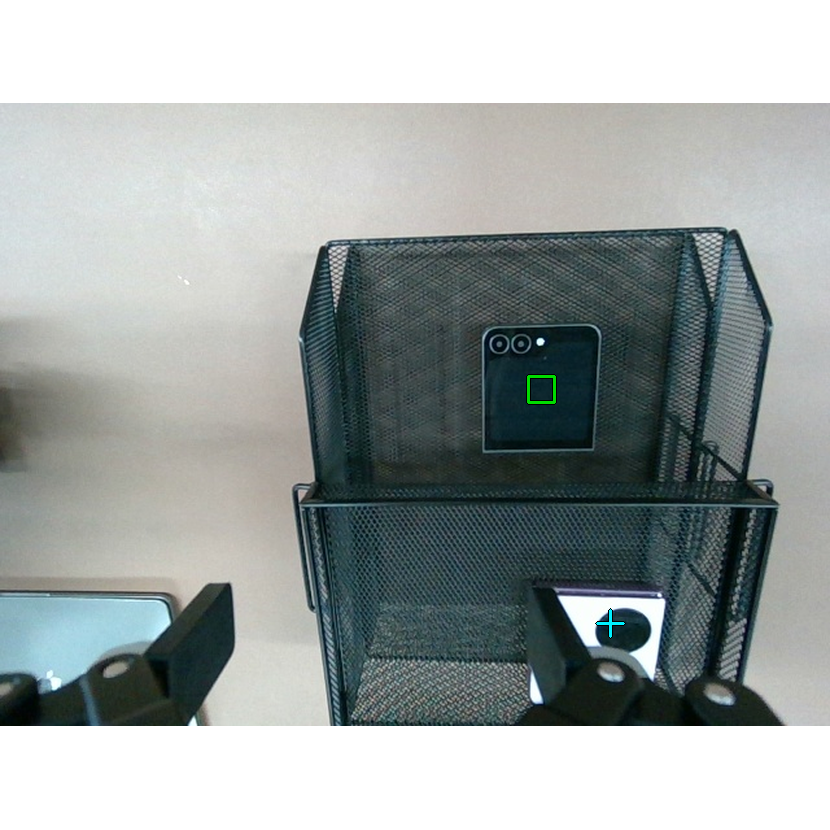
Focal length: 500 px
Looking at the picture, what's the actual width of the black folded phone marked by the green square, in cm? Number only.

7.0

